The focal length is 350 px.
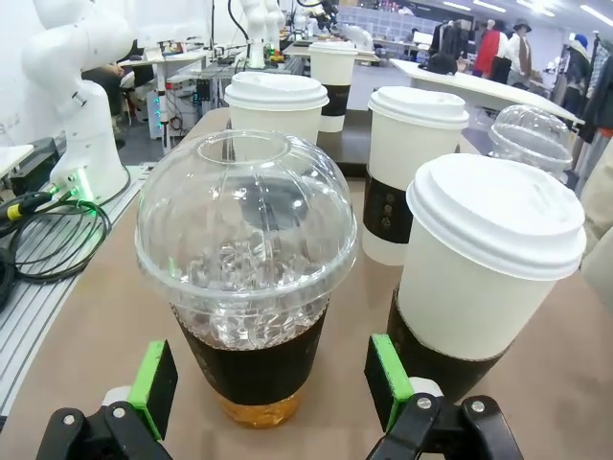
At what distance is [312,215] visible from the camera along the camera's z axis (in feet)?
0.374

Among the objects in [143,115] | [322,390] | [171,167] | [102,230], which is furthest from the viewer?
[143,115]

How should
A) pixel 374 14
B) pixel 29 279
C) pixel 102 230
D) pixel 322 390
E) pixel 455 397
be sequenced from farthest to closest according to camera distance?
pixel 374 14, pixel 102 230, pixel 29 279, pixel 322 390, pixel 455 397

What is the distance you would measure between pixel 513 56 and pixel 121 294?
527.7 centimetres

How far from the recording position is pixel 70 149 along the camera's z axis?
590 millimetres

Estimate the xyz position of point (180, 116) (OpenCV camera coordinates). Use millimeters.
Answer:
(-1027, -998, 2585)

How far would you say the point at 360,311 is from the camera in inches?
11.67

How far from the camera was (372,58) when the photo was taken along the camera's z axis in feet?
6.511

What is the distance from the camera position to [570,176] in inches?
98.66

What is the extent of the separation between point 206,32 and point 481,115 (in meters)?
3.963

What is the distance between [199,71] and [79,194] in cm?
193.5

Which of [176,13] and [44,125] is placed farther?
[44,125]

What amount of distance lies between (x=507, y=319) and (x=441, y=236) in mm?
50

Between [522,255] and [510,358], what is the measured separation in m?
0.205

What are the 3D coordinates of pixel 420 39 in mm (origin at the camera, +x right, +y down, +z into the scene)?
(2000, -3478, 5149)

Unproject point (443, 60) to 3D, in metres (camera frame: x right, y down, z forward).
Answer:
(0.809, -1.048, 1.748)

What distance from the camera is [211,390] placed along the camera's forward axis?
0.226 metres

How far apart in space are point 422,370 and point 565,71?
4.738 meters

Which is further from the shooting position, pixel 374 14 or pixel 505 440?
pixel 374 14

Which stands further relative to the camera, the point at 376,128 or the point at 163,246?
the point at 376,128

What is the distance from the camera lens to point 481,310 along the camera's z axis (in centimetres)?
13.0

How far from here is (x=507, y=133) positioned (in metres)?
0.275

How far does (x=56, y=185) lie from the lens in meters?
0.612
